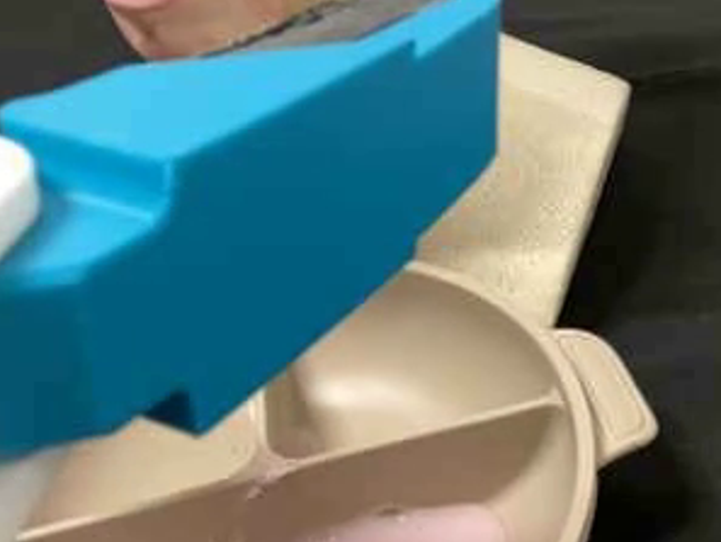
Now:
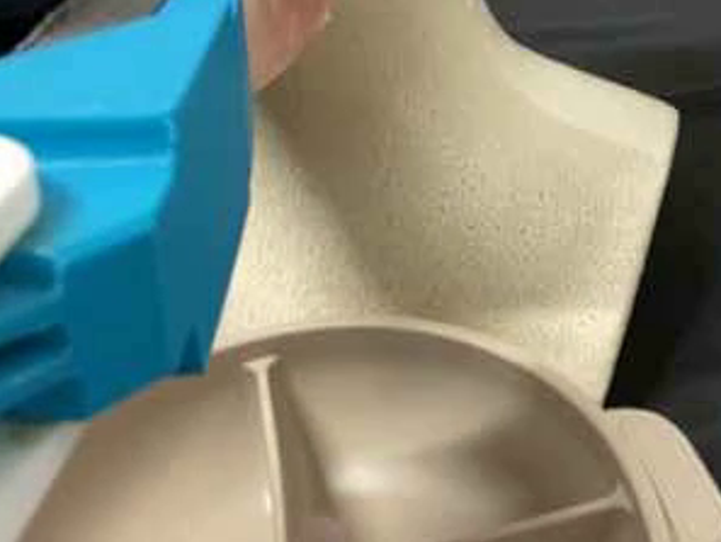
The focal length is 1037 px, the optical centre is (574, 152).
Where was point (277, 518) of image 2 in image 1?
[259, 418]
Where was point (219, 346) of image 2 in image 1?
hidden
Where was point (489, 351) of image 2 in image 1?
[448, 281]
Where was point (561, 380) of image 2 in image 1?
[509, 303]
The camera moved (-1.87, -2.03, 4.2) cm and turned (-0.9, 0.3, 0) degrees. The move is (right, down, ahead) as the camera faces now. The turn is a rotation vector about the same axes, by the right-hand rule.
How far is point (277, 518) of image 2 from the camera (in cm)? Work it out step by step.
Same point in image 1: (259, 418)
Lens distortion: small
Corrected for the turn = (259, 418) rotated by (0.9, -0.3, 0) degrees = (254, 401)
Disparity in y = 401 - 518 = -117 px
Pixels from centre = 401 - 152 = 249 px
Depth = (focal length * move down - pixels from centre * move ahead) / disparity = (1037 * (-2.03) - 249 * 4.2) / (-117) = (-2105.11 - 1045.8) / (-117) = -3150.91 / (-117) = 26.9 cm
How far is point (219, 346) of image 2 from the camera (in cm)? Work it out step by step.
Same point in image 1: hidden, so can't triangulate
Depth by eye ~ 30.6 cm
